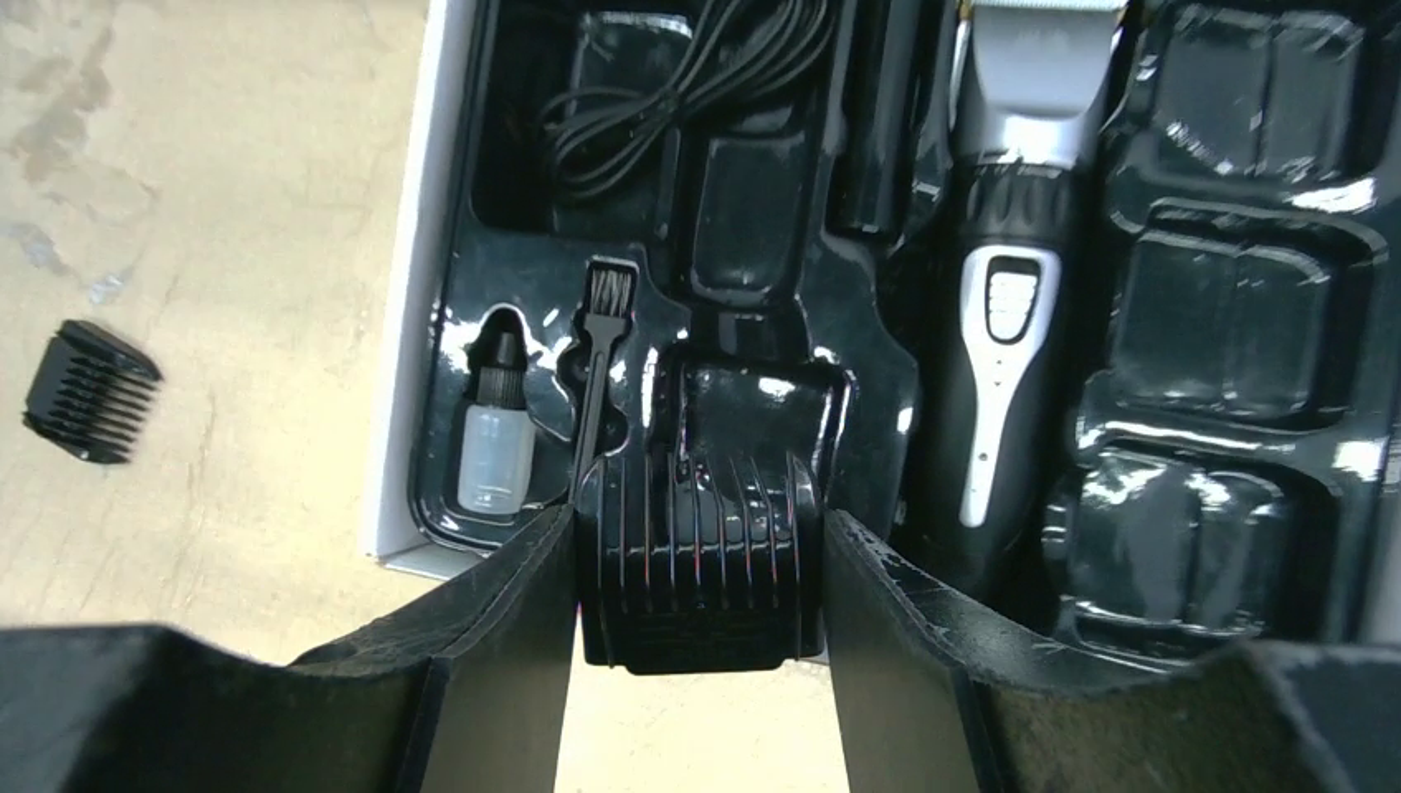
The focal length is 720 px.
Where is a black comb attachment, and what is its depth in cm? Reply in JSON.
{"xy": [94, 379], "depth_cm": 29.1}
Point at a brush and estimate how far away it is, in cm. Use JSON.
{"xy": [610, 280], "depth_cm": 20.5}
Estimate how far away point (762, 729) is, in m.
0.251
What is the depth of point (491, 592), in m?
0.094
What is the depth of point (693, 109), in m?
0.224
